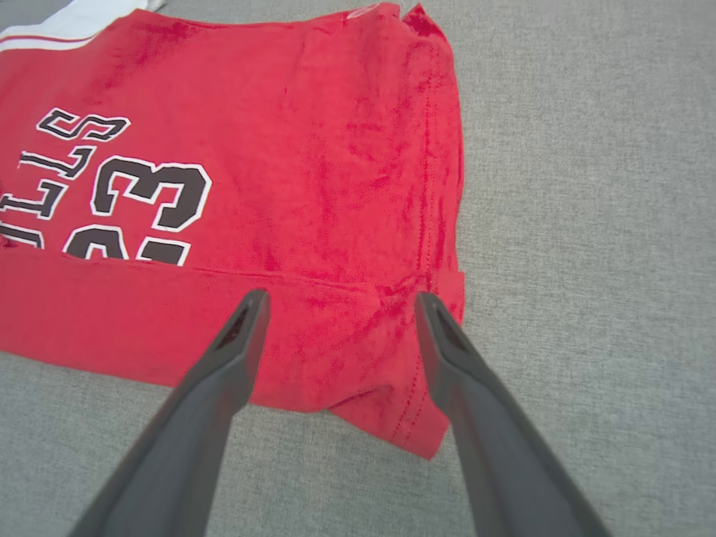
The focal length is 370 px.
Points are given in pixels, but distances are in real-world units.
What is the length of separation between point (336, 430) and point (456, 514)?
0.197 ft

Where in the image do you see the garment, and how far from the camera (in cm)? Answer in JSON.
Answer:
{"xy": [299, 150], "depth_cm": 21.3}

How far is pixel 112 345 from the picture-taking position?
18.2cm

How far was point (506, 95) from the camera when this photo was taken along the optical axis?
0.221 metres

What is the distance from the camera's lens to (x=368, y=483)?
6.38 inches

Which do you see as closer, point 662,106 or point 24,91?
point 662,106

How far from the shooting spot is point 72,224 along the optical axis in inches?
8.33

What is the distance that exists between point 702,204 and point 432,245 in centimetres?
13.6

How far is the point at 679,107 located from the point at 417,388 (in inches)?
8.54

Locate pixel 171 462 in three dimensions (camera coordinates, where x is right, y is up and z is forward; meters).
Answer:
(-0.031, -0.032, 0.058)

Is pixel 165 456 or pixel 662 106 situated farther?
pixel 662 106

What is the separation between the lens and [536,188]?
0.647ft

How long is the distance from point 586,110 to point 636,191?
0.183ft

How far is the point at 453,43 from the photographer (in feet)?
0.793

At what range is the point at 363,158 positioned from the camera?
0.665 ft

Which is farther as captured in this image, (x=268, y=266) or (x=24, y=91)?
(x=24, y=91)

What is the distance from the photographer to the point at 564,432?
16.0cm

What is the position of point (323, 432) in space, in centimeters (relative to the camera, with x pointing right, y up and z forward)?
(-1.6, -7.6, 16.9)
